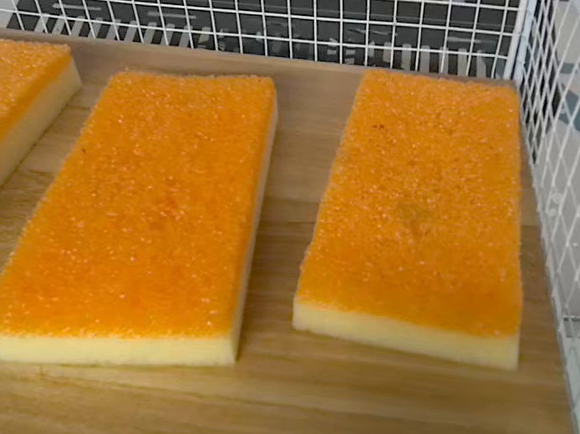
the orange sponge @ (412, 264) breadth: 6.6 centimeters
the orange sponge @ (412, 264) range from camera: 17.4 centimeters
